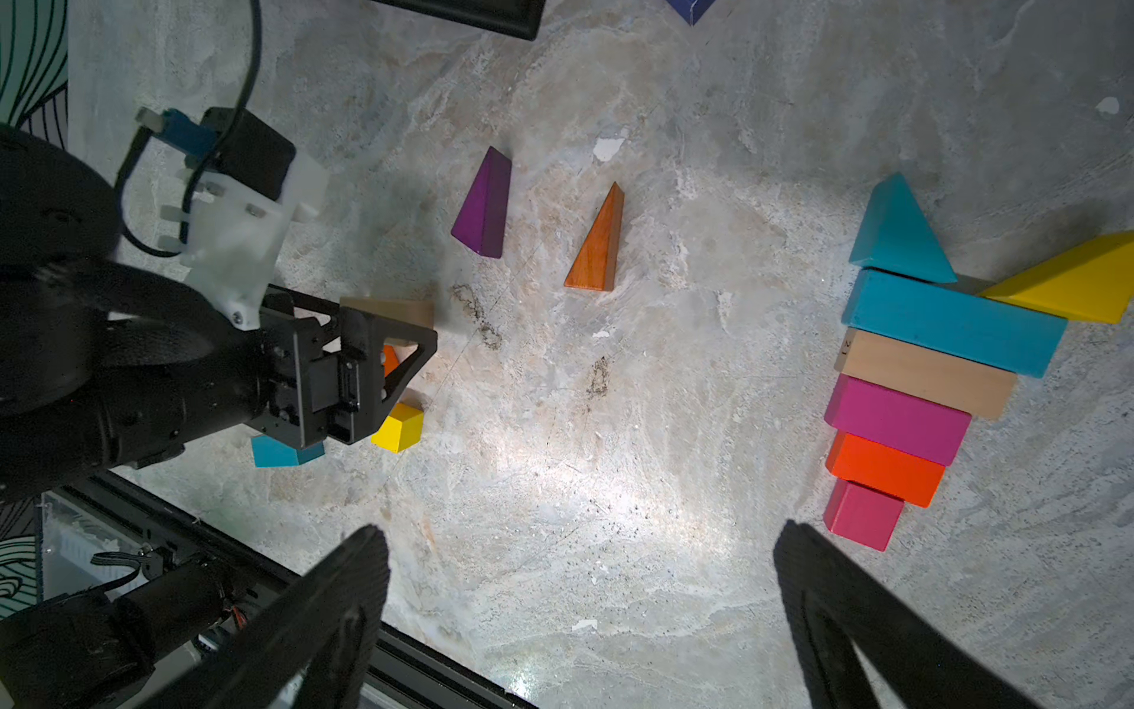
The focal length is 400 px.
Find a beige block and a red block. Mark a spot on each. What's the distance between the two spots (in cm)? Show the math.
Beige block: at (939, 377), depth ~ 21.3 cm
Red block: at (864, 513), depth ~ 22.5 cm
Gap across the image ~ 7.8 cm
Depth gap = 22.5 - 21.3 = 1.2 cm
Distance = sqrt(gap across the image**2 + depth gap**2) = sqrt(7.8**2 + 1.2**2) = 7.9 cm
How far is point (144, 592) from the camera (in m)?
0.349
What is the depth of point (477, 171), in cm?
28.0
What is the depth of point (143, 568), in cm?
40.8
